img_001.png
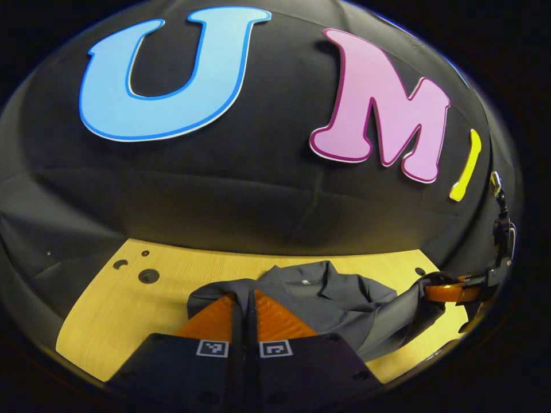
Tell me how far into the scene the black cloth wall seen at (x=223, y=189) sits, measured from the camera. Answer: The depth is 30.4 cm.
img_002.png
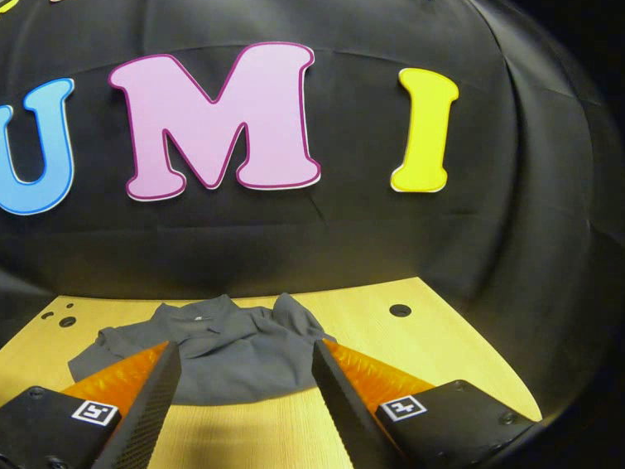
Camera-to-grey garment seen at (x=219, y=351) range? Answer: Around 44.1 cm.
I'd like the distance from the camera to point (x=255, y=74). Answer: About 35.0 cm from the camera.
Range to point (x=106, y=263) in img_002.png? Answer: The camera is 47.7 cm from point (x=106, y=263) in img_002.png.
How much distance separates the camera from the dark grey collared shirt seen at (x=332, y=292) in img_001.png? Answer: Looks like 37.9 cm.
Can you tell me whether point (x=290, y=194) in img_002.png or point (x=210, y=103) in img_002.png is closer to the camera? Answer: That's point (x=210, y=103) in img_002.png.
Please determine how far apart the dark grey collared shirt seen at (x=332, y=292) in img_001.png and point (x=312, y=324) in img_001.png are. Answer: That's roughly 11.6 cm.
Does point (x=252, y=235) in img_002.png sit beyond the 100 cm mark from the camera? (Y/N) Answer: N
